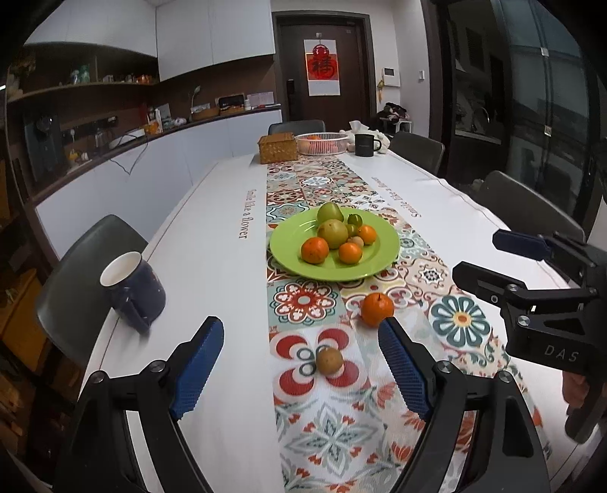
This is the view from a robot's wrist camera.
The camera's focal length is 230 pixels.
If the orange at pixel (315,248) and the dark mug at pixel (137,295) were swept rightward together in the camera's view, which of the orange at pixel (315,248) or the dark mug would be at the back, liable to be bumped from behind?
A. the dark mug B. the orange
A
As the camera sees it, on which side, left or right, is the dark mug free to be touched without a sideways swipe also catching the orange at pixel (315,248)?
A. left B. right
A
